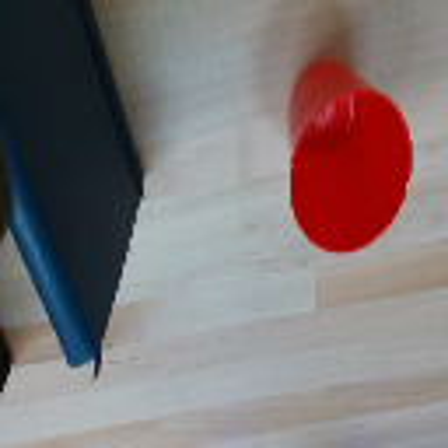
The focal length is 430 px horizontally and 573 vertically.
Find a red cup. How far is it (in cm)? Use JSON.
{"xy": [351, 162], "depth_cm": 32.0}
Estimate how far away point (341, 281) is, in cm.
38.2
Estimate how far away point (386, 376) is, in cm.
42.3
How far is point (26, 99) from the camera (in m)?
0.20
